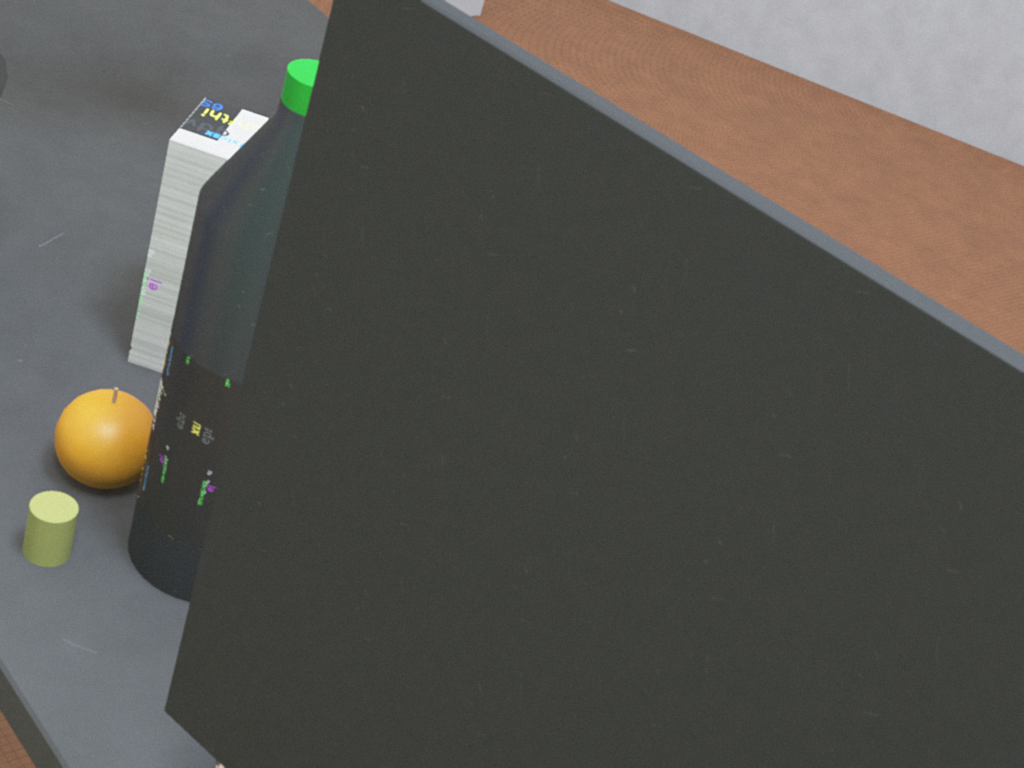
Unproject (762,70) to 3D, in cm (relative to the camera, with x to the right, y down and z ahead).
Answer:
(64.2, -80.3, 424.3)

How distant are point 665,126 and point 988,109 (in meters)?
0.946

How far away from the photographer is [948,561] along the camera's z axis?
460 mm

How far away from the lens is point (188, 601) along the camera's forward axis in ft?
3.042

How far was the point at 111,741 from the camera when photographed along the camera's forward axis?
2.737ft

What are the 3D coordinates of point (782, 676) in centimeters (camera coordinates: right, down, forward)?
(8.3, 9.0, 50.8)

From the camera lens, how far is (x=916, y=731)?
483mm

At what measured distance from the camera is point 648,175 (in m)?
0.484

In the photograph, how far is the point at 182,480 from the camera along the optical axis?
88.5 centimetres

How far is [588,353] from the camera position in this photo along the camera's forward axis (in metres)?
0.518

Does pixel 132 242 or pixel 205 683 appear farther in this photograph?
pixel 132 242

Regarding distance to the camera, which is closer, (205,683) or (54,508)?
(205,683)

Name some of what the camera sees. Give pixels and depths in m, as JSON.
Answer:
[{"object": "cylinder", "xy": [50, 528], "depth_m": 0.903}]

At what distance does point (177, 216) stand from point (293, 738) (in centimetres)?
44.8

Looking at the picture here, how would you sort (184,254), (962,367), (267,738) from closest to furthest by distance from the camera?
(962,367) < (267,738) < (184,254)

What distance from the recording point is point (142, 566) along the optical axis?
930mm

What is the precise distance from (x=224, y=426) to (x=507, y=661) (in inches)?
12.73

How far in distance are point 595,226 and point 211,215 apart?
355mm
